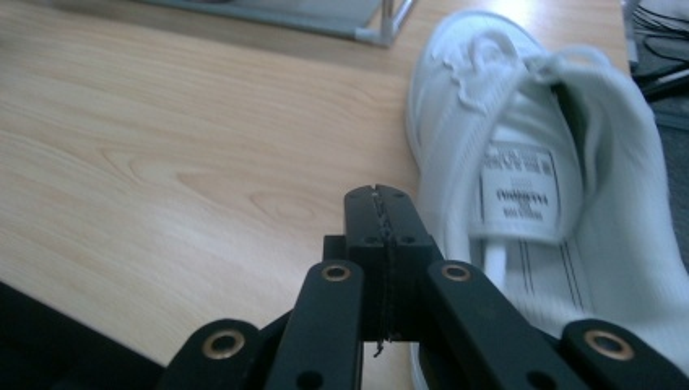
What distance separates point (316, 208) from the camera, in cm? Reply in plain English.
Point (316, 208) sits 22.3 centimetres from the camera.
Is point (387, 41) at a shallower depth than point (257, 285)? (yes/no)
No
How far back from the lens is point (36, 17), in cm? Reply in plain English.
Point (36, 17) has a depth from the camera of 38.8 centimetres.
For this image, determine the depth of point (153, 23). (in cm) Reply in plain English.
Along the camera's viewing axis, point (153, 23) is 37.3 centimetres out.
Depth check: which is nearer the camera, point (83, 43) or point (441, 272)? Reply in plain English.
In this photo, of point (83, 43) and point (441, 272), the one closer to the camera is point (441, 272).
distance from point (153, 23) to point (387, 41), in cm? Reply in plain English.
The straight-line distance between point (153, 23) and point (387, 41) is 25.1 centimetres.
